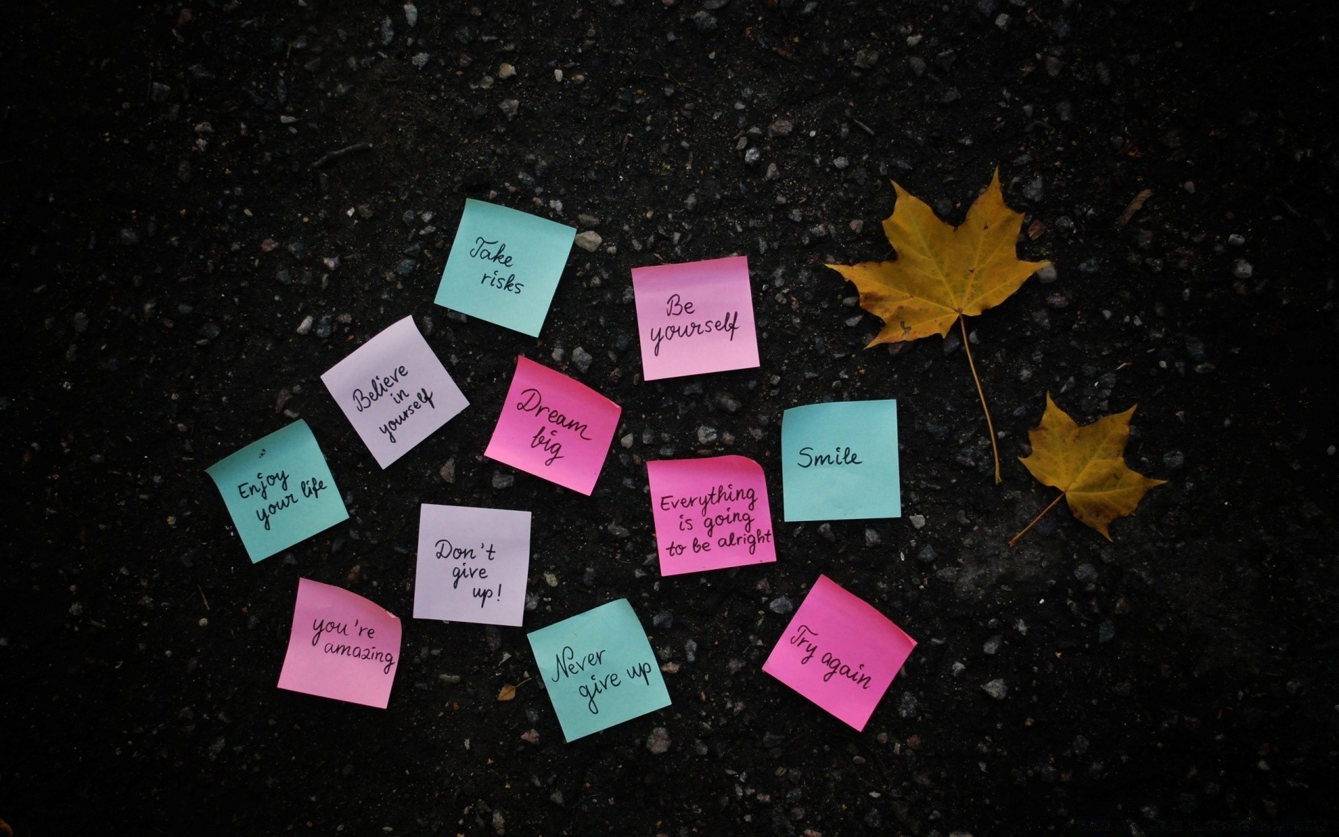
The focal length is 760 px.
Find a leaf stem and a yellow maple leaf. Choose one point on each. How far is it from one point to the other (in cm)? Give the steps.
Leaf stem: at (983, 398), depth ≈ 50.2 cm
Yellow maple leaf: at (943, 270), depth ≈ 48.8 cm
Gap across the image ≈ 8.7 cm
Depth gap = 50.2 - 48.8 = 1.4 cm
Distance = √(gap across the image² + depth gap²) = √(8.7² + 1.4²) = 8.8 cm
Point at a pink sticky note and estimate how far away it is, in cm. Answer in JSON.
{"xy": [840, 653], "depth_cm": 50.7}
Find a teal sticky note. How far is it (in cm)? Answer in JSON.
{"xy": [599, 669], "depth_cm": 51.5}
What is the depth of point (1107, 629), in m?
0.498
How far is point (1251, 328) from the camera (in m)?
0.488
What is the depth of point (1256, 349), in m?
0.489
